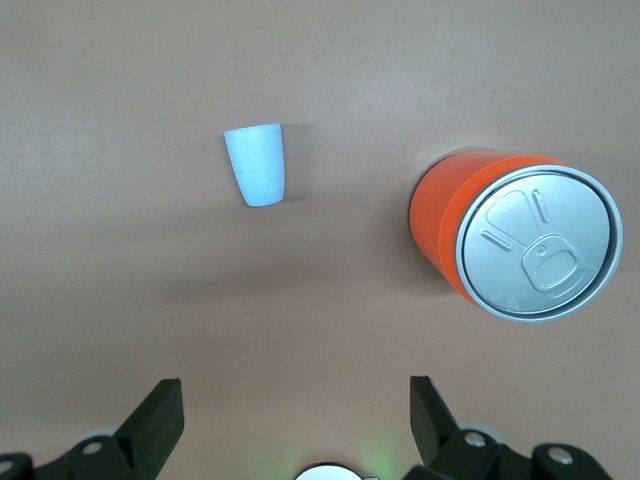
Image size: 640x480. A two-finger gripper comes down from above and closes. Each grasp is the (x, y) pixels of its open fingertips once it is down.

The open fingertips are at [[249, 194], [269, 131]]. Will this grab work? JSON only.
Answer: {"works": false, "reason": "too_narrow"}

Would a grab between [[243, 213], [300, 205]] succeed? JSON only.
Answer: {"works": false, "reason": "slips"}

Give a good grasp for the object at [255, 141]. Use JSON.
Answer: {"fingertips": [[228, 172], [291, 162]]}

